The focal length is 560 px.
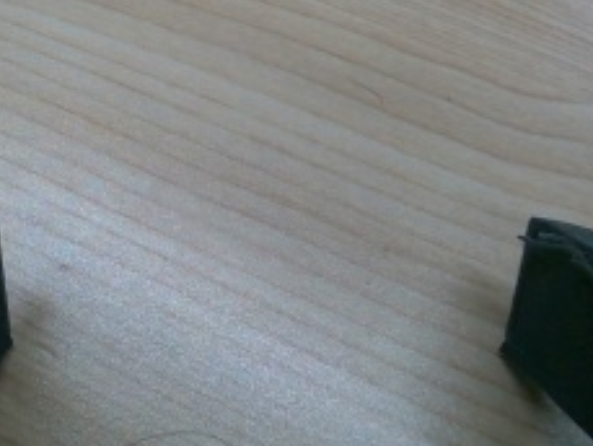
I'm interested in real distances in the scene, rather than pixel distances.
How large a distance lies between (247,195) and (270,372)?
3.4cm

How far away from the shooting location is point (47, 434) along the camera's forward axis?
0.285 ft

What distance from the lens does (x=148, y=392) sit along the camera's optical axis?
3.63 inches

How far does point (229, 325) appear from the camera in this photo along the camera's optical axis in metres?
0.099

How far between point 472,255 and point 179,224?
5.5 cm

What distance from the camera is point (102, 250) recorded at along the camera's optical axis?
10.1cm

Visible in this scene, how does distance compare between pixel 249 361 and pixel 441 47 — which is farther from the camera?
pixel 441 47

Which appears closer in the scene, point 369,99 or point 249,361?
point 249,361

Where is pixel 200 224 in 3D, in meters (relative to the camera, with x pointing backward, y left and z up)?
(-0.106, 0.019, 0.000)

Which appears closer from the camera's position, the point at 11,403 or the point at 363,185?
the point at 11,403

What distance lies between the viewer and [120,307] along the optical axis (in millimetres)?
97

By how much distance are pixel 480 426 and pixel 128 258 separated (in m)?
0.066

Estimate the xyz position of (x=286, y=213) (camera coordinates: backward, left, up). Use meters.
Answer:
(-0.110, 0.002, 0.002)

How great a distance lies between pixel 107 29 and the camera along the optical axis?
12.4 centimetres

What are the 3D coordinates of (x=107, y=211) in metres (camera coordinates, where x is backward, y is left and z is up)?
(-0.105, 0.037, 0.002)

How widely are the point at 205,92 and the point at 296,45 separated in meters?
0.025

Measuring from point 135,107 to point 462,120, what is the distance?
0.069 m

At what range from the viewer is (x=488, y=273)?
11.0 cm

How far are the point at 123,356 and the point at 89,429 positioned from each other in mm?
13

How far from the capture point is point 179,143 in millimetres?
114

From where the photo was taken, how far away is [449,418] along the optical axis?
98 millimetres
